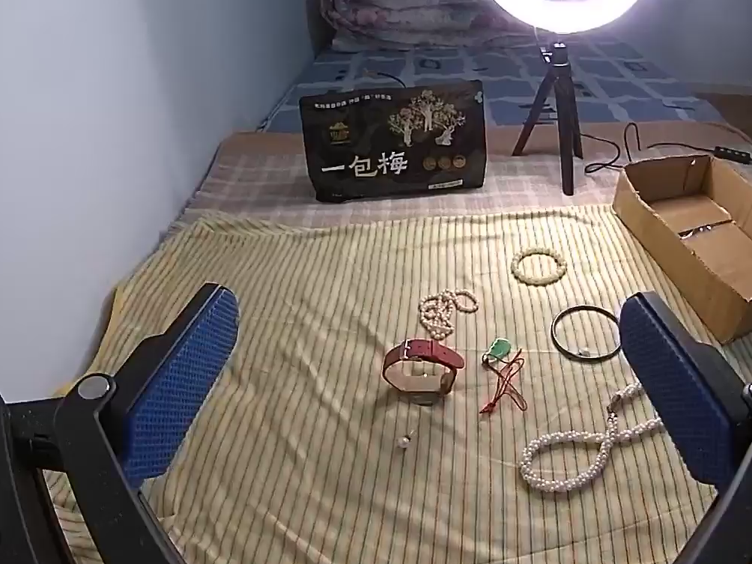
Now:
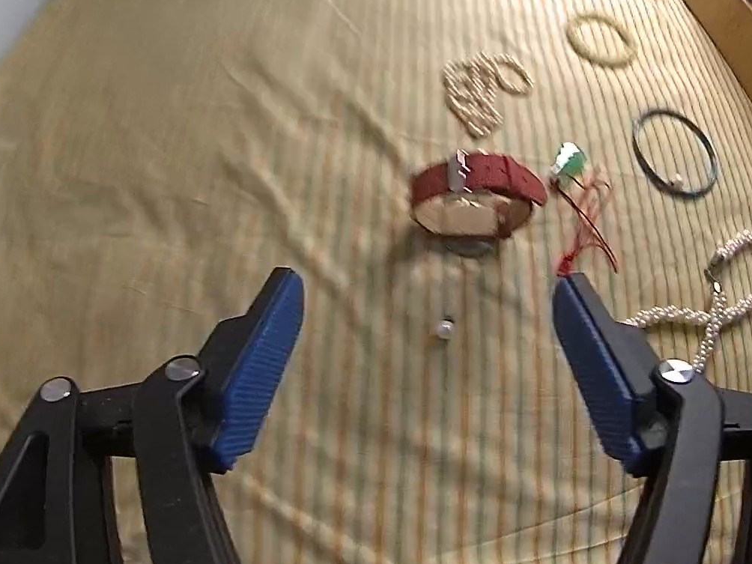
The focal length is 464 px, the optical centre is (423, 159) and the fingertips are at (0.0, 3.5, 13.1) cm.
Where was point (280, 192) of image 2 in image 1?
[313, 369]
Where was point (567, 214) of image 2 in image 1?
[494, 380]
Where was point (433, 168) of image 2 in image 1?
[394, 349]
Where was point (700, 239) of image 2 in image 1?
[604, 387]
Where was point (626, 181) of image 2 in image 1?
[542, 357]
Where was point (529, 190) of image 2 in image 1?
[448, 359]
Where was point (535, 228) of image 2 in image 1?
[471, 389]
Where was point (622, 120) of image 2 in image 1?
[544, 318]
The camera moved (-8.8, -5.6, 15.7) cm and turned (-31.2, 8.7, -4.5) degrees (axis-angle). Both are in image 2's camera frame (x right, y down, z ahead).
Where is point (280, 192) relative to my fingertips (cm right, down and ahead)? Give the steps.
Same point in image 1: (313, 369)
Lens distortion: too large to triangulate
Estimated depth ≈ 23.1 cm
Right of the camera ≈ -7.4 cm
Down from the camera ≈ 1.7 cm
From the fingertips = (right, down, depth) − fingertips = (-7.4, 1.7, 23.1) − (0.0, 3.5, 13.1) = (-7.4, -1.8, 10.0) cm
Between the fingers? no
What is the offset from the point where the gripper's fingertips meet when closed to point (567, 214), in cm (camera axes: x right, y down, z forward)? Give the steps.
Same point in image 1: (494, 380)
Lens distortion: noticeable, but triangulation still works here
Without the rotation = (494, 380) rotated by (31.2, -8.7, 4.5) degrees = (412, 113)
Parallax in x = 412 − 567 = -155 px
Pixels from centre = 412 − 423 = -11 px
Depth = (focal length × move right − pixels from centre × move ahead) / parallax = (464 × (-8.8) − (-11) × 15.7) / (-155) = (-4083.2 − (-172.7)) / (-155) = -3910.5 / (-155) = 25.2 cm
Right of the camera ≈ 8.1 cm
Down from the camera ≈ 3.1 cm
From the fingertips = (right, down, depth) − fingertips = (8.1, 3.1, 25.2) − (0.0, 3.5, 13.1) = (8.1, -0.4, 12.1) cm
Between the fingers? no
